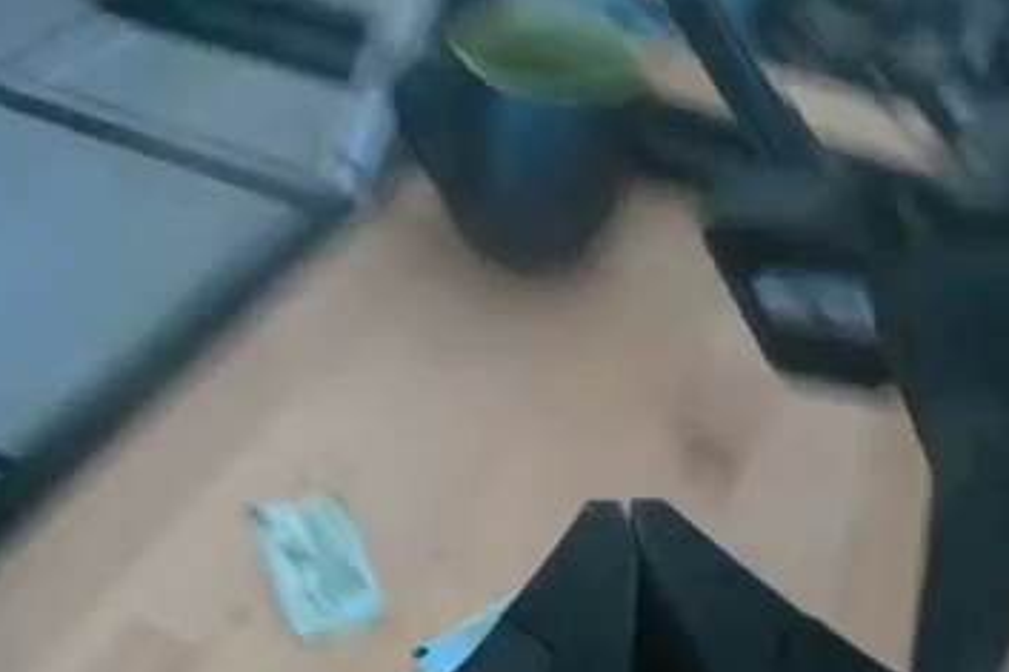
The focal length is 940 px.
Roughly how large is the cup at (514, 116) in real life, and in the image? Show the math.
Actual size ≈ 12.6 cm
Edge pixels: (486, 255), (538, 3)
Size in the image = √((538 − 486)² + (255 − 3)²) = 257 px
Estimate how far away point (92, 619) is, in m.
0.319
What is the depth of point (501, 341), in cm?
43.9
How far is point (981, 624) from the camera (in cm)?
13.6
